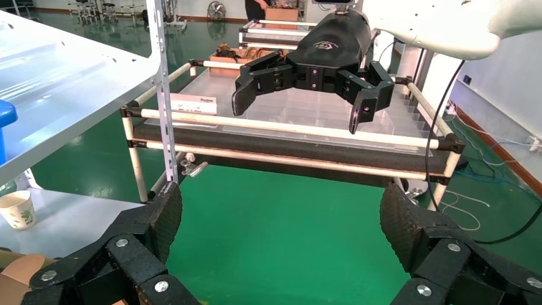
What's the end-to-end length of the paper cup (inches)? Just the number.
3.7
